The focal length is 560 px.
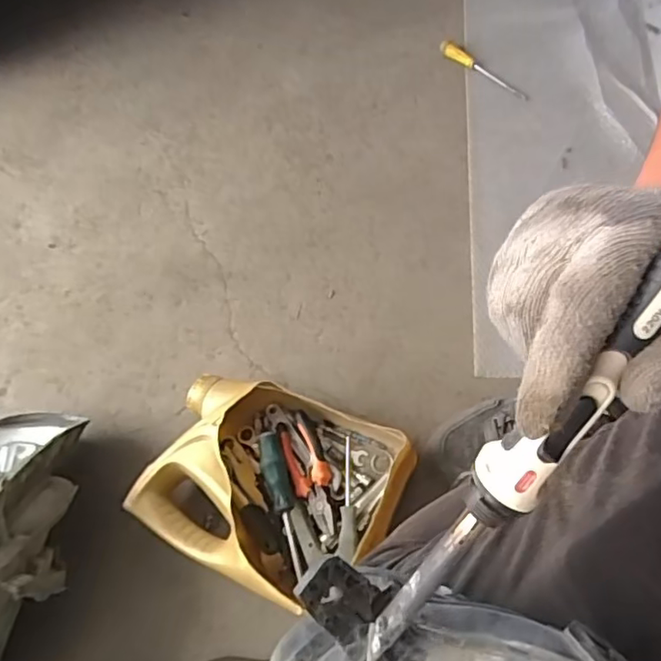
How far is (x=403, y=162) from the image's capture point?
36.28 inches

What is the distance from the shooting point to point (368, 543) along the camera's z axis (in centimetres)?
62.8

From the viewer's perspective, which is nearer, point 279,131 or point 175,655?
point 175,655

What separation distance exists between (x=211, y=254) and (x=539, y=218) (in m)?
0.76

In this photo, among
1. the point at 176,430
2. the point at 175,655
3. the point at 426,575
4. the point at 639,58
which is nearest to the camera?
the point at 426,575

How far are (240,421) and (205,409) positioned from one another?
62 millimetres

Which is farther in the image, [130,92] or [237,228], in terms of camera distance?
[130,92]

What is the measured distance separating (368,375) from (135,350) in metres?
0.34

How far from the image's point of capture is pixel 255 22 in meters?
1.15

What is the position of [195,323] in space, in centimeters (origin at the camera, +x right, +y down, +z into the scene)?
(-18.0, -1.5, 89.4)

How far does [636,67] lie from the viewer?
91.2 cm

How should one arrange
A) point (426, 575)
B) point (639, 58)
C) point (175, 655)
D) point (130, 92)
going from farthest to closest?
point (130, 92) → point (639, 58) → point (175, 655) → point (426, 575)

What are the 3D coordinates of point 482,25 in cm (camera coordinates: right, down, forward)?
(30.1, -59.9, 103.0)

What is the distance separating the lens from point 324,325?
83.0 centimetres

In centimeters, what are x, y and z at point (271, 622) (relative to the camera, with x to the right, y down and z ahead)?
(-5.4, 33.0, 69.2)

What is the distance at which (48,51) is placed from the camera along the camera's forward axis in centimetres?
126.2

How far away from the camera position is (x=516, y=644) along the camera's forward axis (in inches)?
9.36

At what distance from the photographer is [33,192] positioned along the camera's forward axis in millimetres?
1074

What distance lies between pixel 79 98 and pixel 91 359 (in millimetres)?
543

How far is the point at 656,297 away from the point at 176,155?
97.8 centimetres

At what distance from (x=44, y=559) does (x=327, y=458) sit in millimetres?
309

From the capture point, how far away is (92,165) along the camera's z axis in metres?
1.07

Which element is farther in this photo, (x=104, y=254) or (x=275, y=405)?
(x=104, y=254)
